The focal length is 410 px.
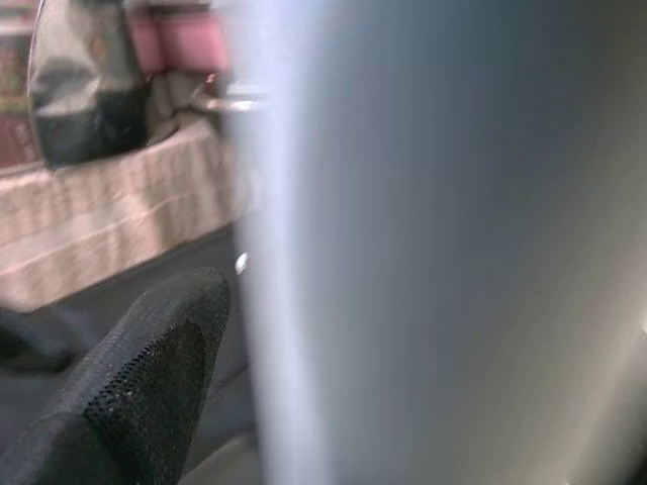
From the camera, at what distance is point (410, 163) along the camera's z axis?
6.6 centimetres

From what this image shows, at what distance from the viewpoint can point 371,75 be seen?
0.068 m

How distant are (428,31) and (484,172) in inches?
0.98

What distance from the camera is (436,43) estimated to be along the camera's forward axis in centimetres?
6.6

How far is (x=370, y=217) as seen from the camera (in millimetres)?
66

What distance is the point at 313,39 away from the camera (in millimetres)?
76

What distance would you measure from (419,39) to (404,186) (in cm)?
2.5

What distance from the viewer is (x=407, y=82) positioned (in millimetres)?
66

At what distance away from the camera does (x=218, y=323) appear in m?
0.085

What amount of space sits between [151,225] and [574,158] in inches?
28.27

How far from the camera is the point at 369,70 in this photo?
2.71 inches

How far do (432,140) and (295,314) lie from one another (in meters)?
0.038

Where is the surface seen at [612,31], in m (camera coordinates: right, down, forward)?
(0.058, -0.043, 0.084)

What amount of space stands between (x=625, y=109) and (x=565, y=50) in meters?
0.014

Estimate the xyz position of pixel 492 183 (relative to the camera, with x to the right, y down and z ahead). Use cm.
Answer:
(2.7, -0.9, 6.6)

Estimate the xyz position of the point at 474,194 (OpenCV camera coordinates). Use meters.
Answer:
(0.024, -0.008, 0.066)

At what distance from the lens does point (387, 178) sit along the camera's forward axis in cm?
6.6
